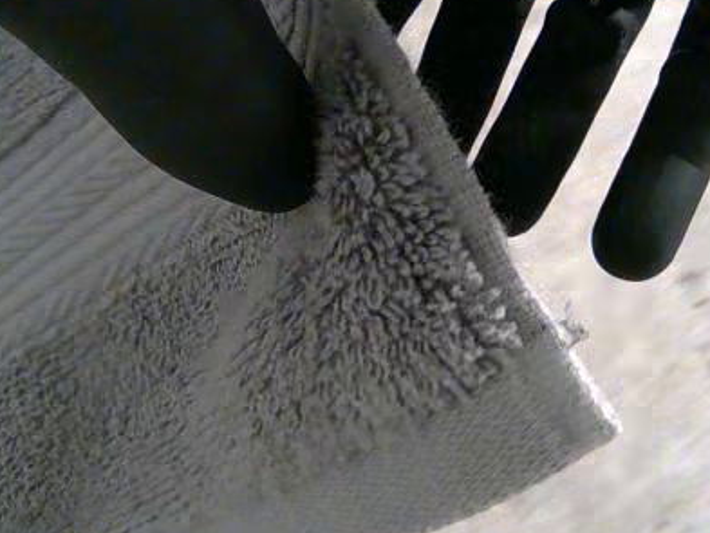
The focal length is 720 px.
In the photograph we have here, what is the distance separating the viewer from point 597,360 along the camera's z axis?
482mm

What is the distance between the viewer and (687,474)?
1.597 feet

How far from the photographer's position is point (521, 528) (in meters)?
0.473

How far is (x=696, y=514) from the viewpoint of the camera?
487 millimetres
